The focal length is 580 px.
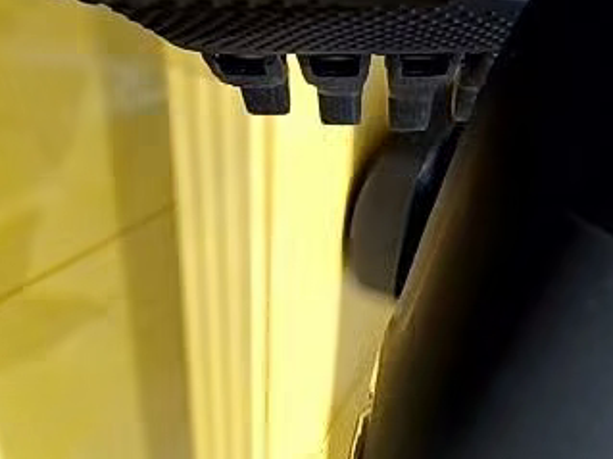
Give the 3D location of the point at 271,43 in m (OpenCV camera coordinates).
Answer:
(-0.006, -0.031, 0.094)

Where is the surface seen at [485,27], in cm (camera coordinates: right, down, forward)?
(2.4, -2.7, 7.3)

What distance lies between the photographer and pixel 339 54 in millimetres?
101

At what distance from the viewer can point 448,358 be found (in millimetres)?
67

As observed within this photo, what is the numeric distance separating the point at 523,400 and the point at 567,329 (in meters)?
0.011

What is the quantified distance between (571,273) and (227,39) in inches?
2.60

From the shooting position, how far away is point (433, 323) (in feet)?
0.226

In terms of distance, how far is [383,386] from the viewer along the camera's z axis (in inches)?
3.21

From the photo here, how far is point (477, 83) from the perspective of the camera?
131mm

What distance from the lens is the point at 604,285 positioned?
0.056 meters

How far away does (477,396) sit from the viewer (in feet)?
0.220

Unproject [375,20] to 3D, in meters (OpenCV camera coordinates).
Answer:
(0.010, -0.030, 0.079)

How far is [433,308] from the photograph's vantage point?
2.70 inches

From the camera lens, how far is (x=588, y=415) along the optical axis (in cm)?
6.3
